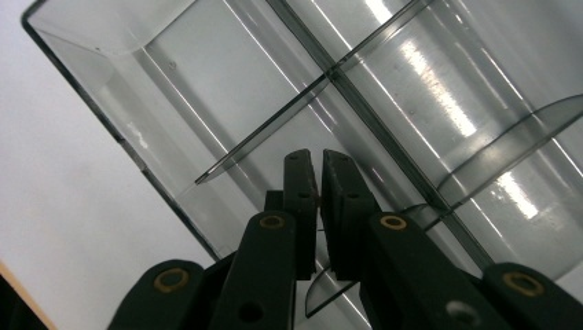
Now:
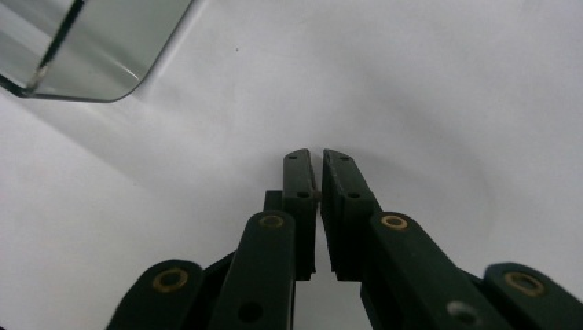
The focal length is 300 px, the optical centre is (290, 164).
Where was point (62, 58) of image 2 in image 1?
out of view
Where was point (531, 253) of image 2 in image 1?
out of view
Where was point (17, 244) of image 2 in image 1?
out of view
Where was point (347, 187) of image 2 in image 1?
on the gripper
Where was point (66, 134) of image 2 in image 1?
out of view
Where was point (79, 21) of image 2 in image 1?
out of view
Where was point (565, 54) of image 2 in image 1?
out of view
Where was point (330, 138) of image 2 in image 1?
moved
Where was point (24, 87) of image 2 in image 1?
out of view
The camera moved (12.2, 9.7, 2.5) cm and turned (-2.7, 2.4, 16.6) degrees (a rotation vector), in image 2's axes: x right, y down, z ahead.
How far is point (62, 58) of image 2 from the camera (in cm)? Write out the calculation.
Same point in image 1: out of view, so can't triangulate
Depth ≈ 6.6 cm
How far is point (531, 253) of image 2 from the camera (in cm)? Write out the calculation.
Same point in image 1: out of view, so can't triangulate
Depth ≈ 12.1 cm
